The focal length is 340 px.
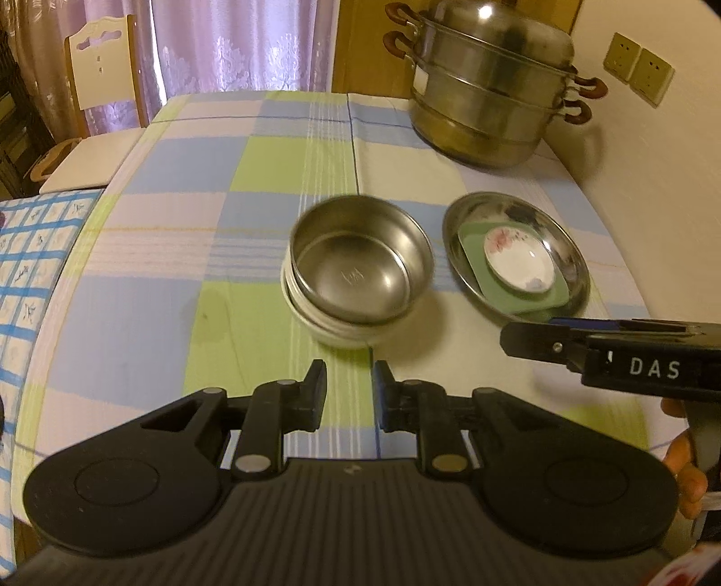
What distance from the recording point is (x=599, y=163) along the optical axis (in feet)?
1.634

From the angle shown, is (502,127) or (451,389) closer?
(451,389)

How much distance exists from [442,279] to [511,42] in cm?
35.6

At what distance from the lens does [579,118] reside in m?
0.417

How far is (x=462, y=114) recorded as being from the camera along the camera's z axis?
45.0cm

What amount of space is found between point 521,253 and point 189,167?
0.493m

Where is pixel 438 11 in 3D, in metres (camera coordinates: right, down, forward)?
(0.129, -0.409, 0.366)

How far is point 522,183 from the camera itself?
0.523 meters

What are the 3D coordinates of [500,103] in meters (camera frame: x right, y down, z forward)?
(0.221, -0.271, 0.411)

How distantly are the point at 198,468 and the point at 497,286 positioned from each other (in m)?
0.382

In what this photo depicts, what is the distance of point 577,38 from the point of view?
461 millimetres

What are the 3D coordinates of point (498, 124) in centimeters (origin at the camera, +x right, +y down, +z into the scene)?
(22.5, -24.8, 44.0)

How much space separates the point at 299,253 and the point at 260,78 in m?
1.493

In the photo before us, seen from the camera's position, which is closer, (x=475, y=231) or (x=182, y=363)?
(x=182, y=363)

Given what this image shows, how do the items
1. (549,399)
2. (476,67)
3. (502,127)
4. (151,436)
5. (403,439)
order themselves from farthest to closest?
(502,127) > (476,67) > (549,399) > (403,439) > (151,436)

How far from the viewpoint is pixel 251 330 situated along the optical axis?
317 millimetres

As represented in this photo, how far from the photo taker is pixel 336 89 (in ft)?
2.096

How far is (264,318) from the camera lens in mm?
326

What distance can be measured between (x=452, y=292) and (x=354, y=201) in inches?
6.36

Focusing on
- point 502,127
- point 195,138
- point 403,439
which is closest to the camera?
point 403,439

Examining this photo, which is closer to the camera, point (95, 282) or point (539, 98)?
point (95, 282)

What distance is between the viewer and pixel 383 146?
527mm

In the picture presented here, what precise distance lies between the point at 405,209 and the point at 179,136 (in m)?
0.414
